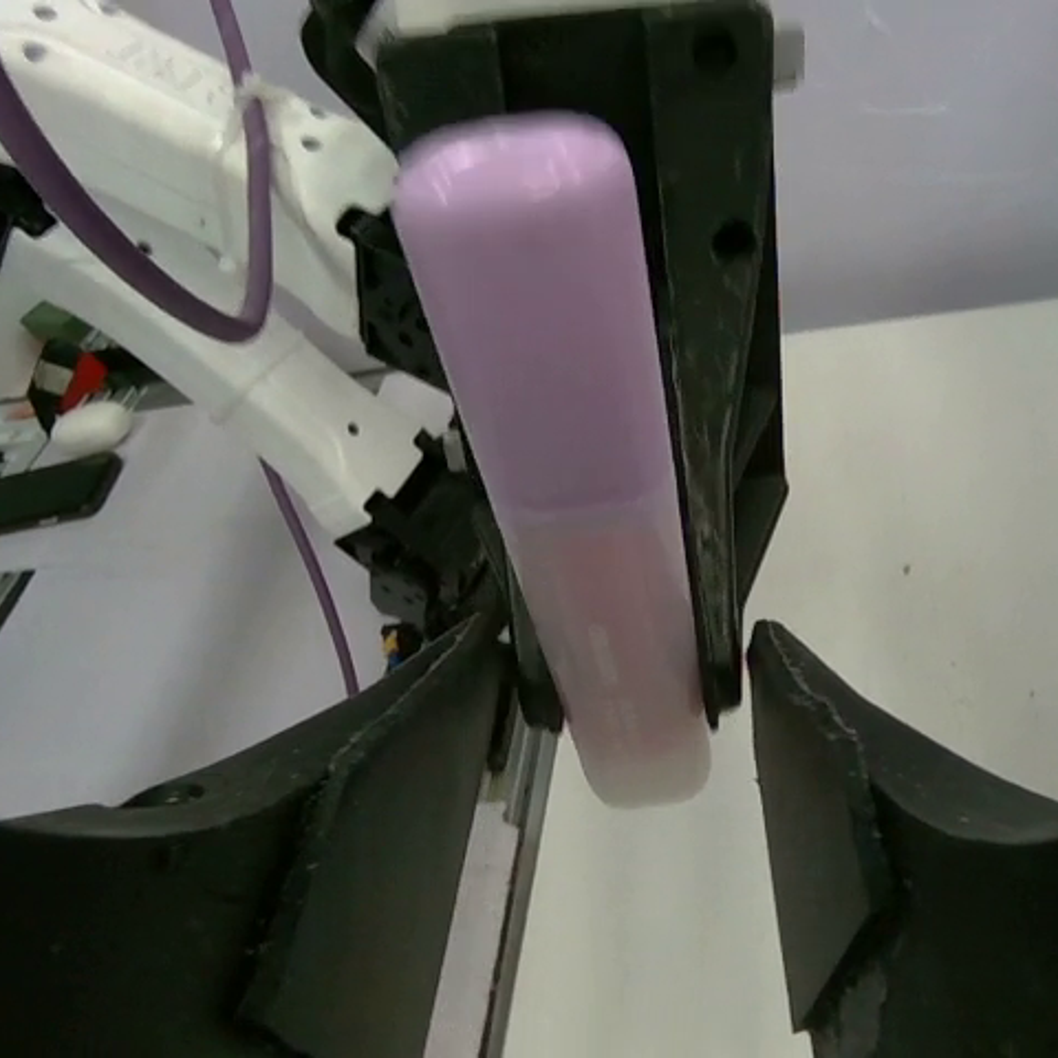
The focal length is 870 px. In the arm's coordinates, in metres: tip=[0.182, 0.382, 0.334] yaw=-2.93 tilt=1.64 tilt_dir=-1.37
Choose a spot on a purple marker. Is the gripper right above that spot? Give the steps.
Purple marker: at (514, 208)
Where the gripper would land: (623, 638)
Gap right in the image ≈ 0.011 m, after correcting for the viewing angle (in raw pixels, the point is left of the landing spot)
Gap up in the image ≈ -0.013 m, after correcting for the viewing angle (in raw pixels, the point is above the landing spot)
Image right, in the arm's axes = (cos(yaw), sin(yaw)) = (cos(-2.93), sin(-2.93)) = (-0.978, -0.210)
Image up, in the arm's axes = (-sin(yaw), cos(yaw)) = (0.210, -0.978)
Move = gap right × image right + gap up × image up = 0.011 × (-0.978, -0.210) + (-0.013) × (0.210, -0.978) = (-0.013, 0.010) m
Target = tip + move = (0.182, 0.382) + (-0.013, 0.010) = (0.169, 0.392) m
Distance to move = √((-0.013)² + 0.010²) = 0.016 m
Lined up (within 0.02 m)? 0.016 < 0.02, so yes
